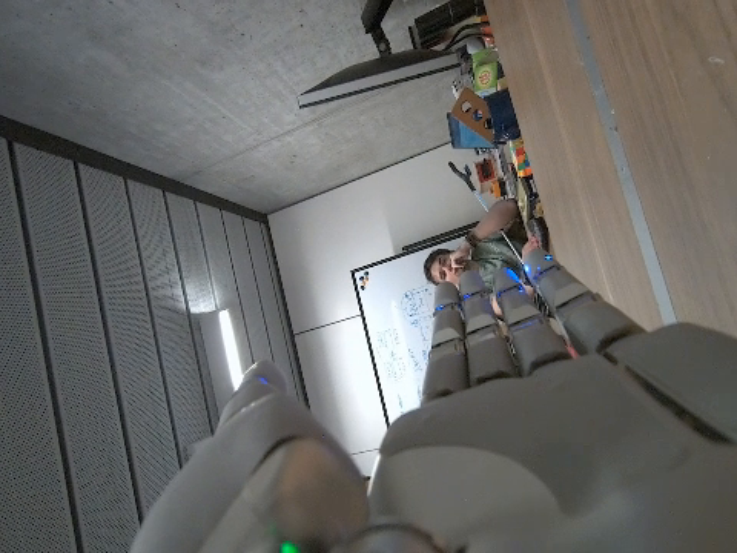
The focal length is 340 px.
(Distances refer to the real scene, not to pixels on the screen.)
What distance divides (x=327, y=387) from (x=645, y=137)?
2515 mm

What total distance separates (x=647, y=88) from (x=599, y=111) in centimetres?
6.7

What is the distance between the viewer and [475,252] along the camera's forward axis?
1659 mm

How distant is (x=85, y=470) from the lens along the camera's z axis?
1278 millimetres

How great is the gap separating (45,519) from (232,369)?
32.59 inches

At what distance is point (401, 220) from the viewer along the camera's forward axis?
2.440 meters

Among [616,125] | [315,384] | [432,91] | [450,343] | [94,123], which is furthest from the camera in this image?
[315,384]

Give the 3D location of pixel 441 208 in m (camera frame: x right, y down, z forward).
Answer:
(0.516, -0.434, 2.351)

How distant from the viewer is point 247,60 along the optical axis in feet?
4.556

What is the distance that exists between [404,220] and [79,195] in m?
1.704

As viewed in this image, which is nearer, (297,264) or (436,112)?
(436,112)

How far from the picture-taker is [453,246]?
1993 millimetres

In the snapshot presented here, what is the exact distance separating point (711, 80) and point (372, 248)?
7.740 ft

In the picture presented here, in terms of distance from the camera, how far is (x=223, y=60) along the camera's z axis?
1367mm

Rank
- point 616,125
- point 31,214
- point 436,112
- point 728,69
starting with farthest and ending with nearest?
point 436,112 → point 31,214 → point 616,125 → point 728,69

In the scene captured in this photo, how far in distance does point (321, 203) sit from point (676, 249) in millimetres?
2574

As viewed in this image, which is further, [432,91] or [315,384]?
[315,384]

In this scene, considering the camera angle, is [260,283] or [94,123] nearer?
[94,123]

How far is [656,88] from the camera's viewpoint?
17.9 cm

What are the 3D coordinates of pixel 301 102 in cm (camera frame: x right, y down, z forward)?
(-14.9, -36.8, 82.4)

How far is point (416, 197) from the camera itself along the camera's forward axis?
7.929 ft

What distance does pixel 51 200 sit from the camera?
146.9cm

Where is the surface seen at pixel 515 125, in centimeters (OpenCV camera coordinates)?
(29.2, -27.4, 66.1)
